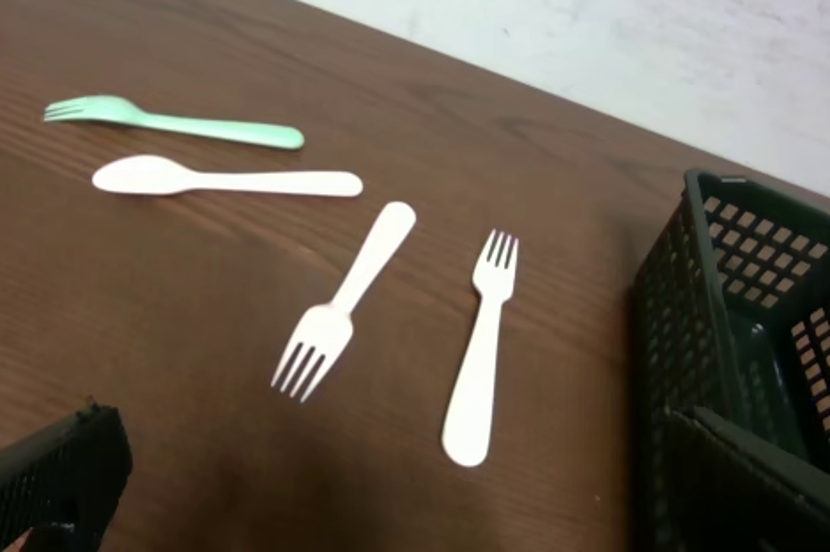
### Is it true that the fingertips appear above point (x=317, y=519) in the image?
Yes.

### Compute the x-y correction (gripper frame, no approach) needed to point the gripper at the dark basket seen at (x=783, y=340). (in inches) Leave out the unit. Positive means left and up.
(-10.2, -6.1)

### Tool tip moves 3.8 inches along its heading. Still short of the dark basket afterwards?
Yes.

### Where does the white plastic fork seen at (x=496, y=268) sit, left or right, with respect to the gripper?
right

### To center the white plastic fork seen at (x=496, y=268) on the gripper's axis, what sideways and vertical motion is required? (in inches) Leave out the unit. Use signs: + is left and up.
(-2.7, -4.3)

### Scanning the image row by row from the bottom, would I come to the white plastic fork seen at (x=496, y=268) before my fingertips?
No.

